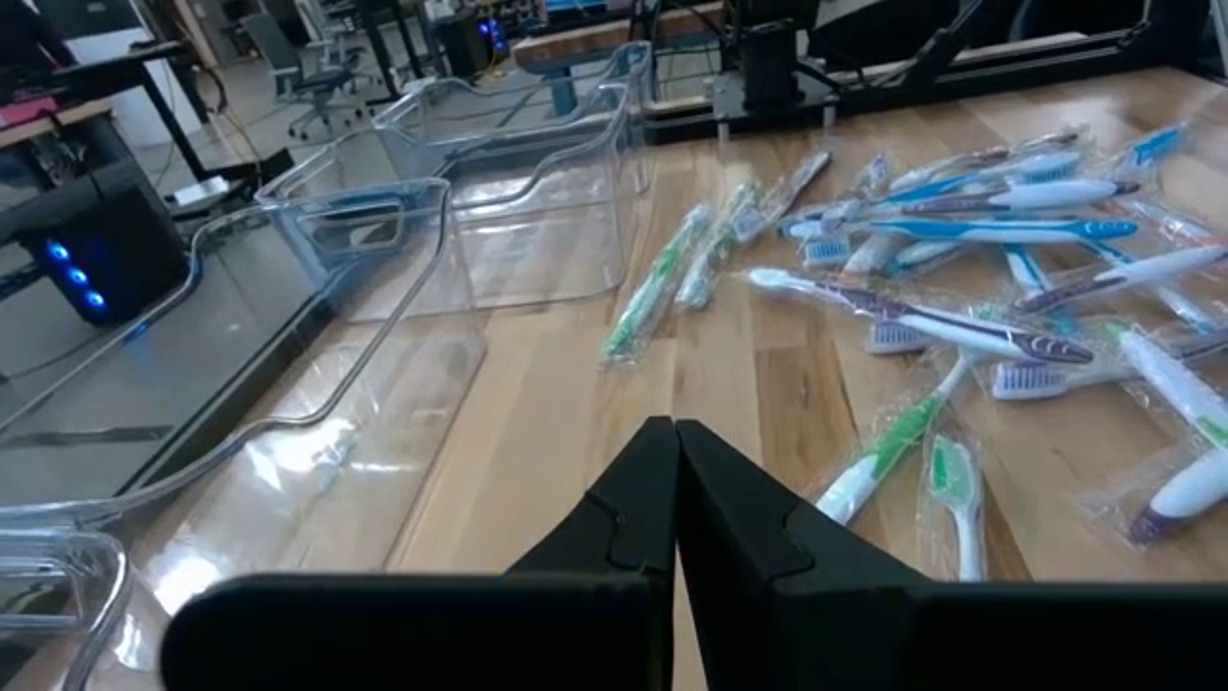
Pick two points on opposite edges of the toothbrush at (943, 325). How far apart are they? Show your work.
Actual size ≈ 18.4 cm
Endpoints: (746, 276), (1090, 362)
Apparent size = √((1090 − 746)² + (362 − 276)²) = 355 px
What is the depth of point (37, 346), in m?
2.851
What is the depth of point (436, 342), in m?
0.432
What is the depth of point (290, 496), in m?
0.328
